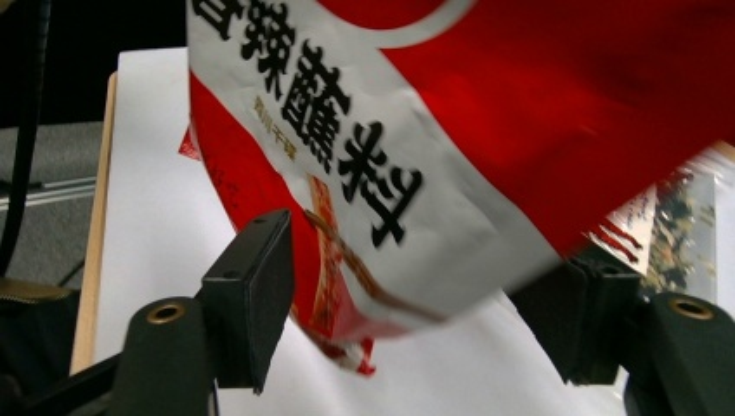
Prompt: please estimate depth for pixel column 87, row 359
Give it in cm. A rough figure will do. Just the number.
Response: 18

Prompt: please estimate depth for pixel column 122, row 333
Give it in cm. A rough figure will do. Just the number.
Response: 18

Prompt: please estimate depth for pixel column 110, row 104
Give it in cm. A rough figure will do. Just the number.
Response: 33

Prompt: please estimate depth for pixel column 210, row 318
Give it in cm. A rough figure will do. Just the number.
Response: 7

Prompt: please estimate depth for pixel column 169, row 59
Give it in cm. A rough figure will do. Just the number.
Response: 38

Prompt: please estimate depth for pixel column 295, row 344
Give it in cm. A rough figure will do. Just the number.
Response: 19

